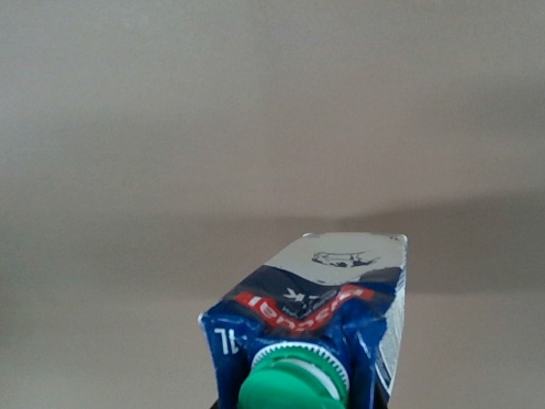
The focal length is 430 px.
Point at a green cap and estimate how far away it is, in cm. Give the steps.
Pixel: (292, 400)
Edge pixels: (237, 404), (346, 404)
Size in pixels = 346 - 237 = 109 px
Real size ≈ 3.2 cm
Distance = focal length × real size / size in pixels = 430 × 3.2 / 109 = 12.6 cm
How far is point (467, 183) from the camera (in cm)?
34.1
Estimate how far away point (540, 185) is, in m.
0.336
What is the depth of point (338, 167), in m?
0.345
